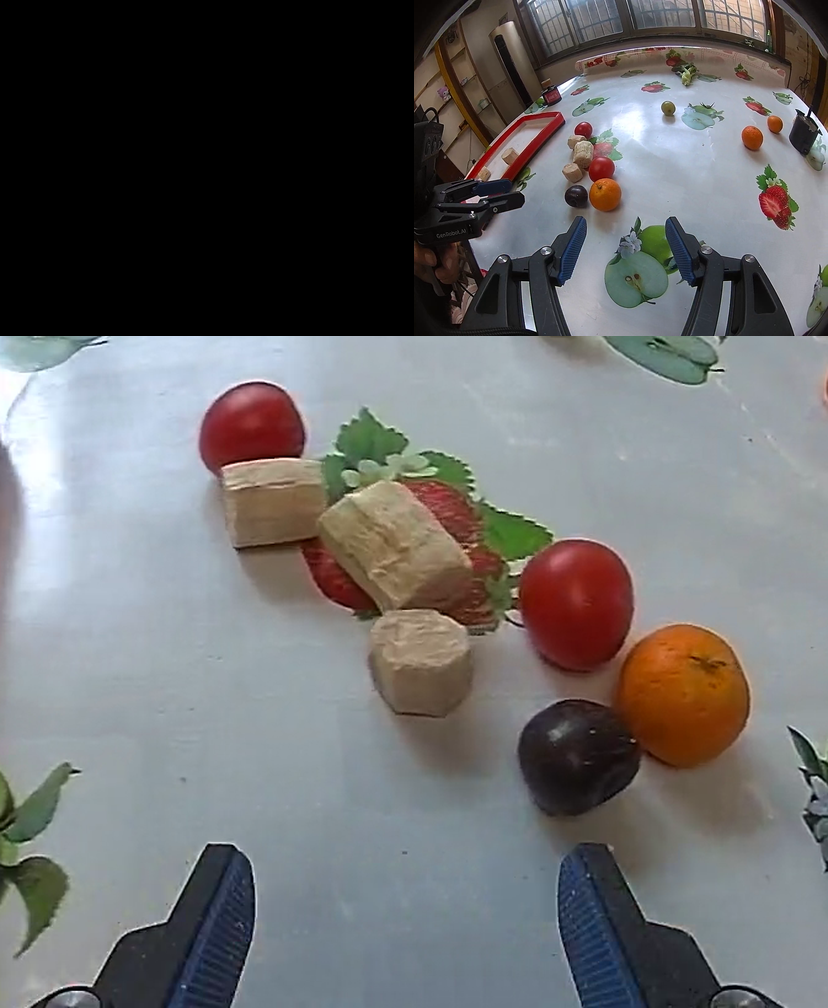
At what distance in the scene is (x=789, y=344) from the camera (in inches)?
13.37

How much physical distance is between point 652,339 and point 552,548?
18.3cm

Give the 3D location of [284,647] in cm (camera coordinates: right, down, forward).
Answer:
(-3.4, -0.6, 19.6)

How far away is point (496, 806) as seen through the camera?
0.179 m

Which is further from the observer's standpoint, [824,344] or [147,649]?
[824,344]

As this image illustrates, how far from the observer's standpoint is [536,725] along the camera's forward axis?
0.171 meters

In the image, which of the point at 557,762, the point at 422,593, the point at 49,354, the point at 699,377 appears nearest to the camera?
the point at 557,762

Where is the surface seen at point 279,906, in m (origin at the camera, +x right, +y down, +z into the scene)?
(-0.029, 0.051, 0.159)

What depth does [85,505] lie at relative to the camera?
0.215 metres

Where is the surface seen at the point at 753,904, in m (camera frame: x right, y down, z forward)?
(0.086, 0.059, 0.172)

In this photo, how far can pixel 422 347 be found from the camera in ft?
0.919

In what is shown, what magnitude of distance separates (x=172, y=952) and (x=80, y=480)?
181 millimetres

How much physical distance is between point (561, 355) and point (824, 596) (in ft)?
0.471

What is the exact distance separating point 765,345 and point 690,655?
25.3cm

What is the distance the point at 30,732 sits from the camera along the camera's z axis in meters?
0.172

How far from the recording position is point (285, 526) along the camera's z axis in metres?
0.202

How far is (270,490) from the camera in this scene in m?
0.197

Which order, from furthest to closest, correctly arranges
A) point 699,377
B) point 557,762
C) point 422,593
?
point 699,377 > point 422,593 > point 557,762

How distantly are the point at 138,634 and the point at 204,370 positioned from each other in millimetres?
120

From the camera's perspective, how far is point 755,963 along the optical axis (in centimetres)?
16.3

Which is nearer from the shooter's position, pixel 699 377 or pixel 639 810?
pixel 639 810

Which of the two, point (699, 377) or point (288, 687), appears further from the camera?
point (699, 377)

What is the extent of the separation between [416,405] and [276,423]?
0.219 feet
